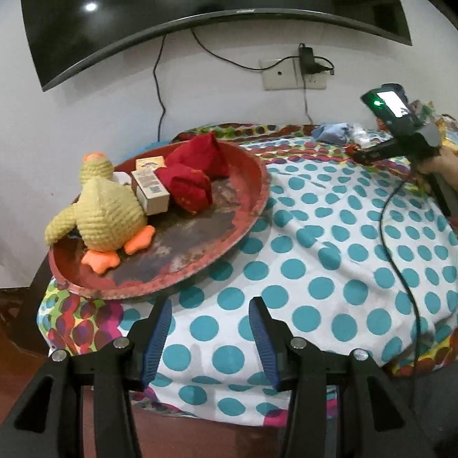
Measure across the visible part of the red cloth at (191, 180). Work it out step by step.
Real span ≈ 4.8 cm
Opposite edges: (171, 195), (203, 172)
Apparent span = √((203 - 171)² + (195 - 172)²) = 39 px
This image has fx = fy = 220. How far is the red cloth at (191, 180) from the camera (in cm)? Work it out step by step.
Depth = focal length × real span / apparent span = 220 × 4.8 / 39 = 27.1 cm
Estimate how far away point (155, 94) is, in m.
0.431
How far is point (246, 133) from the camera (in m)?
0.493
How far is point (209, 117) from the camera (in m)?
0.477
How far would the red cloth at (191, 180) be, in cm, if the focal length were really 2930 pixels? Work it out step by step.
Depth = focal length × real span / apparent span = 2930 × 4.8 / 39 = 360.6 cm
